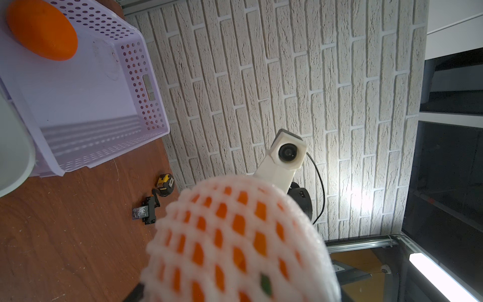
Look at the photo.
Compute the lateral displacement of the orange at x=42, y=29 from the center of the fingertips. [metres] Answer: 0.276 to the left
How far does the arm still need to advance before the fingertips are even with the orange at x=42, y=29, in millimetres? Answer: 228
